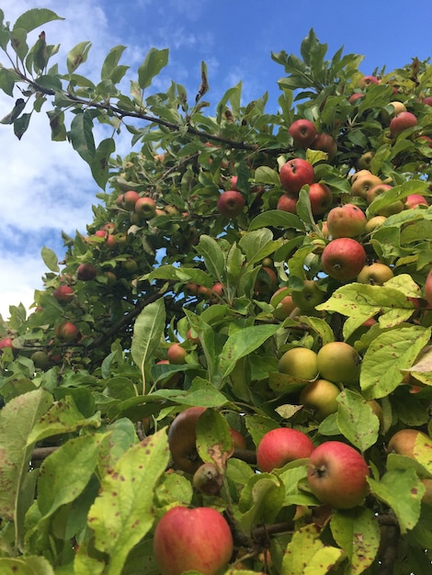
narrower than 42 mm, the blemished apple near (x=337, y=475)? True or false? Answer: False.
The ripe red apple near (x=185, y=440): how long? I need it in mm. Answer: Looks like 66 mm.
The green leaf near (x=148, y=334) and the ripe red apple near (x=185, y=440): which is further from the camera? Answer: It's the green leaf.
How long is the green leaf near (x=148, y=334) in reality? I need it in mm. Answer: 116 mm, roughly.
